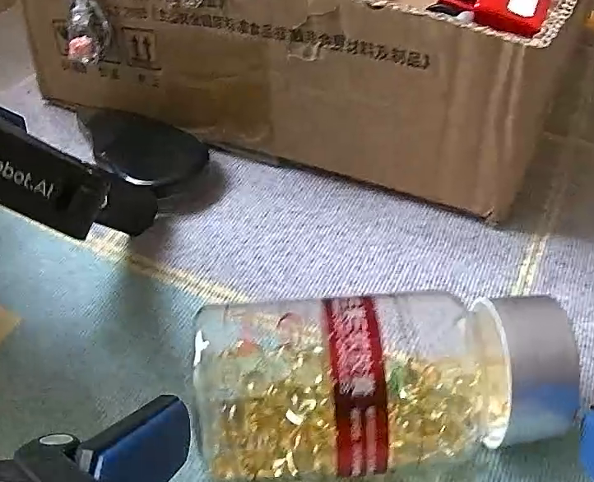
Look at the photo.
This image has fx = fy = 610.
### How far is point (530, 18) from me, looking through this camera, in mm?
About 227mm.

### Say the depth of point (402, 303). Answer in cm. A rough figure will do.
About 15cm.

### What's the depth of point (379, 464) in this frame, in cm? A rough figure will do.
About 14cm.

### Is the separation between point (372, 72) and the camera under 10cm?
No.

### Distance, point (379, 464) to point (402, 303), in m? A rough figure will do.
About 0.04m.

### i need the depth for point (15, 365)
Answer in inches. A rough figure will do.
About 8in.

